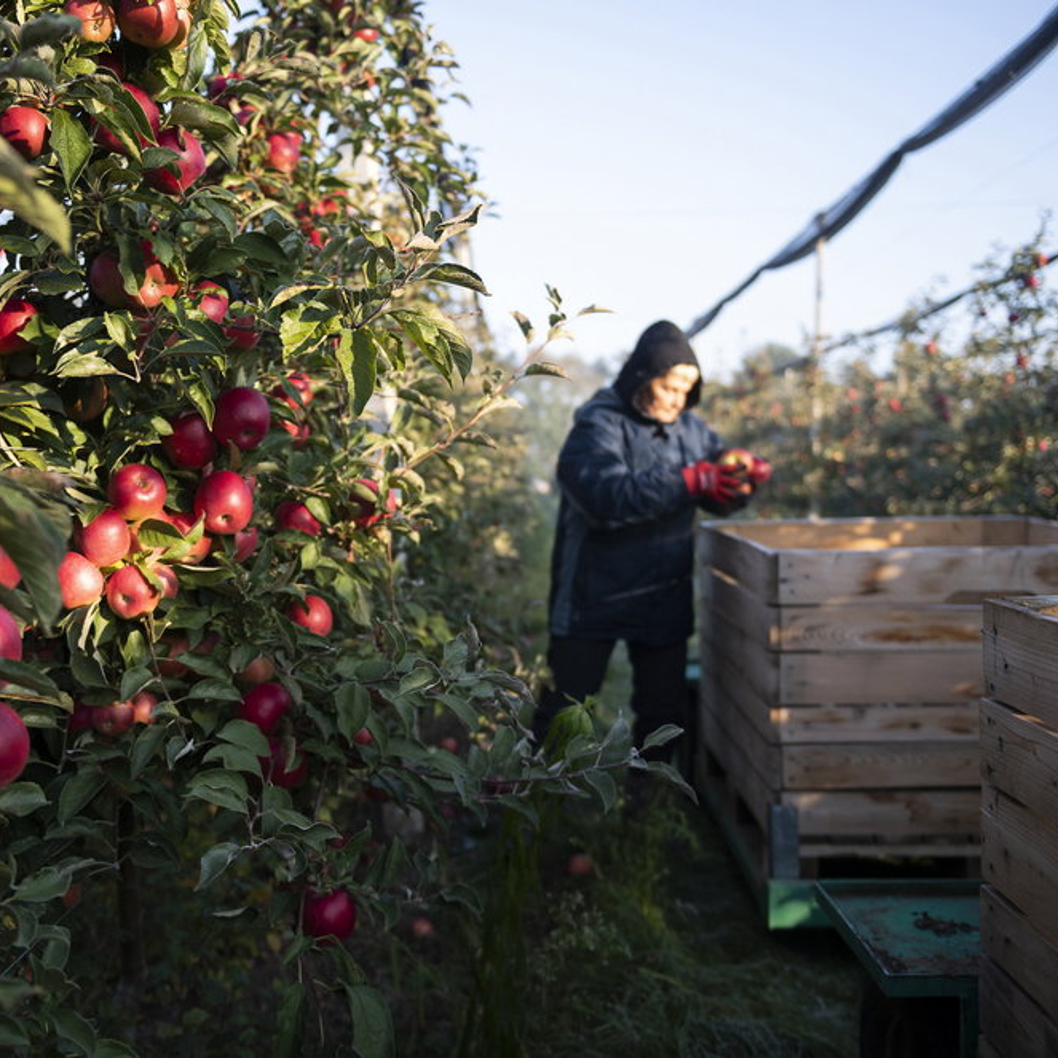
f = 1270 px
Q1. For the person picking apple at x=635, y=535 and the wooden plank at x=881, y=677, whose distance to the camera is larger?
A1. person picking apple

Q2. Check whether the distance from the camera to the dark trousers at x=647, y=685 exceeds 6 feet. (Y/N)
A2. Y

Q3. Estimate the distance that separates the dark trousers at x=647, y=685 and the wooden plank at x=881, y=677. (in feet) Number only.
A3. 3.2

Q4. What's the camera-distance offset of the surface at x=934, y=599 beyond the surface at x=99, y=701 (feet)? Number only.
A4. 3.4

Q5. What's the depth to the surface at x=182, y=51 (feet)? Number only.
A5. 6.2

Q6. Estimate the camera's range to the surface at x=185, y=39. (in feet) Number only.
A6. 6.2

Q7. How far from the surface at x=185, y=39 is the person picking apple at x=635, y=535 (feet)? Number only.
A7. 7.3

